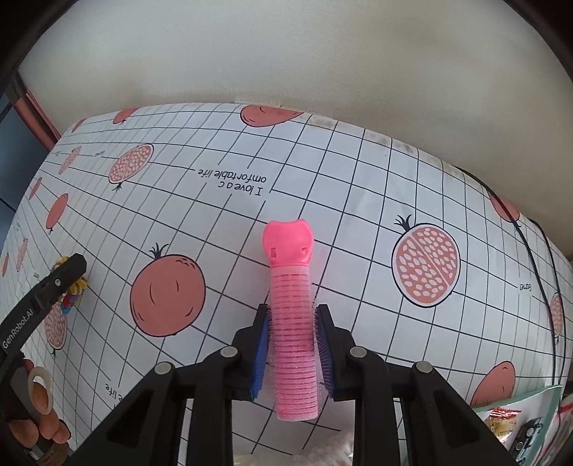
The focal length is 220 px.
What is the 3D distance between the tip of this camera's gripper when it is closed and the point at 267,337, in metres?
0.030

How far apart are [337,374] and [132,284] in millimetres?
165

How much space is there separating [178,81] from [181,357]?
42.7 centimetres

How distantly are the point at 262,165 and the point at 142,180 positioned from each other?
0.132 m

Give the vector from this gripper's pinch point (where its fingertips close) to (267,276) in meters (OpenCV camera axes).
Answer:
(-0.016, -0.021, 0.016)

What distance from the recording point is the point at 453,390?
48mm

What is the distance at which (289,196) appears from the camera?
167 mm

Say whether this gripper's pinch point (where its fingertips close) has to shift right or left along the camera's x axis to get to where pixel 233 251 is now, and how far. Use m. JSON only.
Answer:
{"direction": "left", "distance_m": 0.041}

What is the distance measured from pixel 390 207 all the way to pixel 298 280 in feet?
0.339

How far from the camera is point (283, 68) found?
220 millimetres

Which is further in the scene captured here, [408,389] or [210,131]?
[210,131]

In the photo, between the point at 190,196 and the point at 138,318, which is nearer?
the point at 138,318

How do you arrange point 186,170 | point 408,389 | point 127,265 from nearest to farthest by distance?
point 408,389
point 127,265
point 186,170

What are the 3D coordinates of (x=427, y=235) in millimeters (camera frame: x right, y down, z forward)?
(110, -14, 150)

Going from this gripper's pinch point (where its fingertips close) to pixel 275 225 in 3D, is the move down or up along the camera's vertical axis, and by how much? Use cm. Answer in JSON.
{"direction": "up", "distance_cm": 5.1}

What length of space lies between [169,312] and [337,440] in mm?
146

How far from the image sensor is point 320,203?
0.536ft

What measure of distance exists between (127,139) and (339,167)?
0.292 m

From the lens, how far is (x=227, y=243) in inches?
6.09

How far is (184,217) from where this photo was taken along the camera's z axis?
0.541 ft

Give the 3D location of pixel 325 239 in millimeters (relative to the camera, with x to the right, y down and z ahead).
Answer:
(25, -9, 153)

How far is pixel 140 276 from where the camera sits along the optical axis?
14.8 cm

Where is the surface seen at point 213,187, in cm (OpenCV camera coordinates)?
(-6.5, -5.6, 17.4)

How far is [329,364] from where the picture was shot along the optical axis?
76mm

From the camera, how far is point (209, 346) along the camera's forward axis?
0.424 feet

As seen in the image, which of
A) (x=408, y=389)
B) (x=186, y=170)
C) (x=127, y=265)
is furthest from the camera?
(x=186, y=170)

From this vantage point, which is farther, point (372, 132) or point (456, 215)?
point (372, 132)
